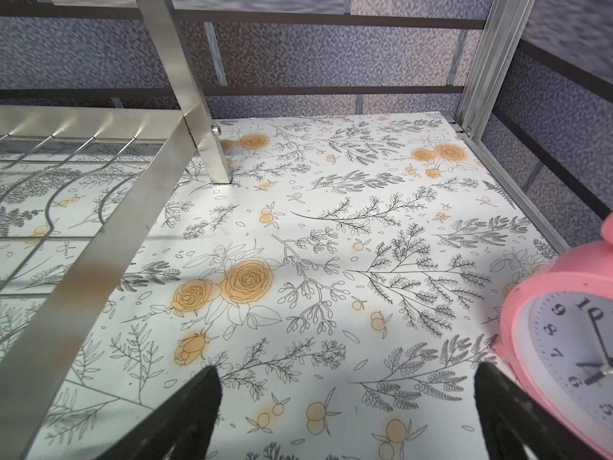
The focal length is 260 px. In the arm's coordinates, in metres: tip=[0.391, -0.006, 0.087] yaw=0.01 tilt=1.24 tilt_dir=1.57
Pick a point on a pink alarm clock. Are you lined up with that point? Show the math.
Pink alarm clock: pixel (603, 345)
Where the gripper would land if it went straight down: (342, 423)
Offset right in the picture: about 0.129 m
Offset up in the picture: about 0.023 m
Picture right, in the arm's axes = (cos(yaw), sin(yaw)) = (cos(0.01), sin(0.01)) = (1.000, 0.010)
Picture up, in the arm's axes = (-sin(yaw), cos(yaw)) = (-0.010, 1.000)
Move = offset right * picture right + offset up * picture up = 0.129 * (1.000, 0.010) + 0.023 * (-0.010, 1.000) = (0.129, 0.024) m
Goal = tip + move = (0.391, -0.006) + (0.129, 0.024) = (0.520, 0.018) m
Distance to move = sqrt(0.129^2 + 0.024^2) = 0.131 m
Lined up (within 0.02 m)? 0.131 >= 0.02, so no
